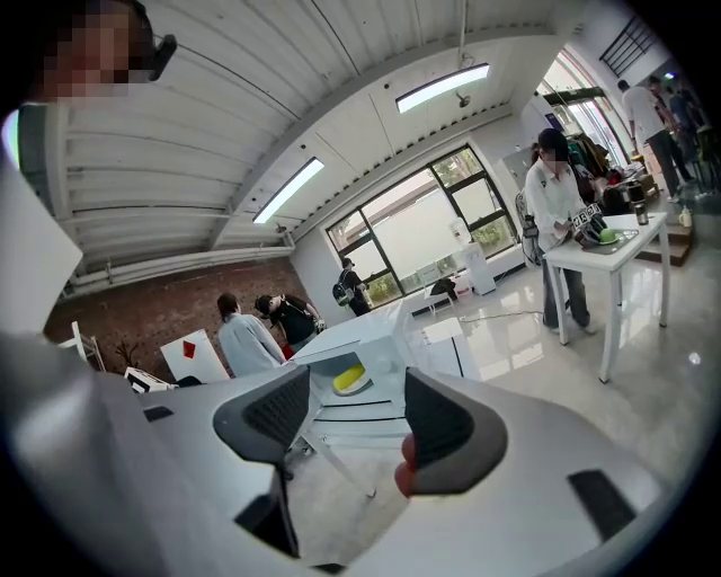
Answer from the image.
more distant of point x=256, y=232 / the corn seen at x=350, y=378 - Point x=256, y=232.
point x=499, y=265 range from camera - 2.57 m.
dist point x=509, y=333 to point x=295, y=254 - 4.47 m.
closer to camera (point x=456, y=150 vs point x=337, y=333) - Point x=337, y=333.
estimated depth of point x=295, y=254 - 4.20 m.
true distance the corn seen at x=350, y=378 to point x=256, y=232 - 3.54 m.
